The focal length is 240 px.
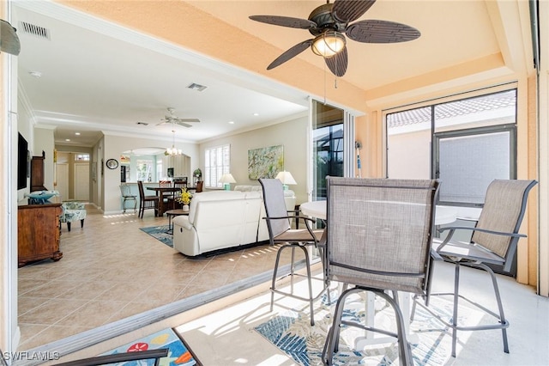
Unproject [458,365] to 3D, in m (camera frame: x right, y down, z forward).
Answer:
(1.19, 1.17, 1.57)

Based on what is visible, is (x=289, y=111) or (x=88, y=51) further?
(x=289, y=111)

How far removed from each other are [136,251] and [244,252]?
5.45 ft

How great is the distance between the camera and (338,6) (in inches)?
60.9

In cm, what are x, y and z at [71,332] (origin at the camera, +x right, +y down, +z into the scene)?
(-147, 108, 176)

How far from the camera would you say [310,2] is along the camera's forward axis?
219cm

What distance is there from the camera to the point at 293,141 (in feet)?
20.0

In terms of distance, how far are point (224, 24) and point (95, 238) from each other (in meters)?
4.44

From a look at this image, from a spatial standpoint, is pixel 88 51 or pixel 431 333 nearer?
pixel 431 333

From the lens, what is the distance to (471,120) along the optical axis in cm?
346

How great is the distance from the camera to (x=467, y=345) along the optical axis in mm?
1765

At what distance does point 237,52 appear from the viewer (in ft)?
8.37

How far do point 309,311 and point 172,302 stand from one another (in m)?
1.22

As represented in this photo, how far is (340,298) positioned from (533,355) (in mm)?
1582

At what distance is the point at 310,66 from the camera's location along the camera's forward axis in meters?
3.35

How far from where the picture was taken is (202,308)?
219cm

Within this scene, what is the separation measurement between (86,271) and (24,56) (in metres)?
2.95

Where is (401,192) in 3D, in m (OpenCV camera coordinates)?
(0.57, 0.04, 1.10)

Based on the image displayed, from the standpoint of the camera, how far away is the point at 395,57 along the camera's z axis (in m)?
3.15

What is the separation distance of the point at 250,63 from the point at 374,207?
2203 mm

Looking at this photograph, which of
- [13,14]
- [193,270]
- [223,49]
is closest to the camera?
[13,14]

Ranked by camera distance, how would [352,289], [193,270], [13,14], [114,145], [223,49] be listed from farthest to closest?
1. [114,145]
2. [193,270]
3. [223,49]
4. [13,14]
5. [352,289]

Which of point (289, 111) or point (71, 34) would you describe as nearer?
point (71, 34)
